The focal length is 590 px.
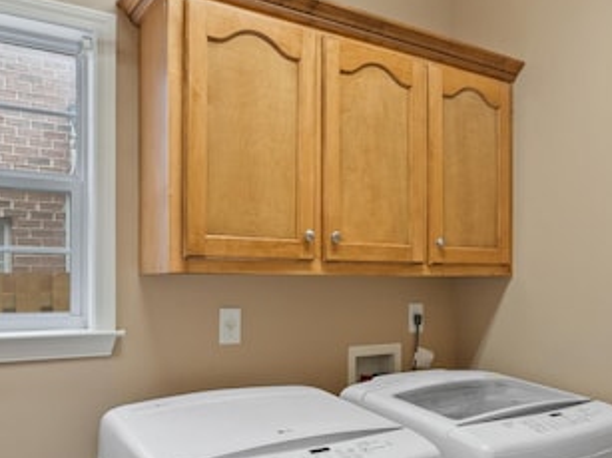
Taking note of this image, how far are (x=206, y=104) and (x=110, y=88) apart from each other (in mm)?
363

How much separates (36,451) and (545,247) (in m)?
1.74

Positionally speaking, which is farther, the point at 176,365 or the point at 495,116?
the point at 495,116

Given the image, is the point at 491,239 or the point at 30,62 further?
the point at 491,239

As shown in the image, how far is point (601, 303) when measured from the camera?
1.87 m

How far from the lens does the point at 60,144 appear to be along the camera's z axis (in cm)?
182

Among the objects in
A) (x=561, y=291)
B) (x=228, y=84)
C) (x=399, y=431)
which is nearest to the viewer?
(x=399, y=431)

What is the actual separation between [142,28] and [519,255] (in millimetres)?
1489

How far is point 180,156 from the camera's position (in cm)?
158

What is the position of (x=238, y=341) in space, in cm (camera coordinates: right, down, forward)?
(-22, 38, 195)

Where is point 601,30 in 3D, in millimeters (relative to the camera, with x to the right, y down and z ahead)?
(962, -639, 1936)

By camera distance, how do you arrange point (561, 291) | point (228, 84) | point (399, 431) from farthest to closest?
point (561, 291)
point (228, 84)
point (399, 431)

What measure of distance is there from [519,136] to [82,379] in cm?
171

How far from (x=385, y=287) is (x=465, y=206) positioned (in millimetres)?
439

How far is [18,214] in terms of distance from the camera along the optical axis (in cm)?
176

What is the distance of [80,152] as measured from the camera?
1.83 m

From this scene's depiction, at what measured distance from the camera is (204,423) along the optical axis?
143 centimetres

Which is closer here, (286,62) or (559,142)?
(286,62)

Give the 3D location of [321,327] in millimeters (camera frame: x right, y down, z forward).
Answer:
(61, 360, 2117)

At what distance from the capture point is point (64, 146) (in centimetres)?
183

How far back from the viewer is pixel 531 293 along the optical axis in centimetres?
211

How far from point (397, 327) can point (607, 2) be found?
4.33ft

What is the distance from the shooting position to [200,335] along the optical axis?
6.22ft
